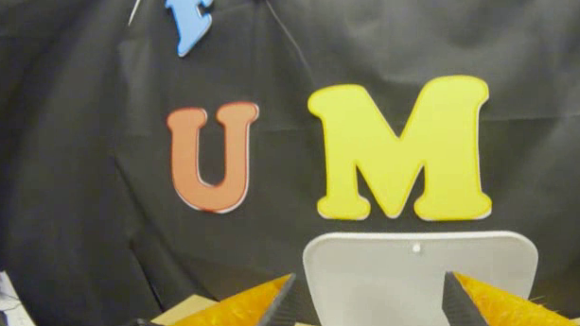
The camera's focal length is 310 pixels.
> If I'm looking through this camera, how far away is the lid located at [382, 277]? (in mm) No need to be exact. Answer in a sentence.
The lid located at [382, 277] is at a depth of 223 millimeters.
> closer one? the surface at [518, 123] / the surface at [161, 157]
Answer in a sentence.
Comparing the surface at [518, 123] and the surface at [161, 157], the smaller distance from the camera belongs to the surface at [518, 123].
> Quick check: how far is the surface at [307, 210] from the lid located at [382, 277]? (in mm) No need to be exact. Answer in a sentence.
As the crow flies, the surface at [307, 210] to the lid located at [382, 277] is 427 millimeters.
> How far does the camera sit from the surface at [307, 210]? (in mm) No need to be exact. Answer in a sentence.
The z-distance from the camera to the surface at [307, 210] is 648 millimeters.
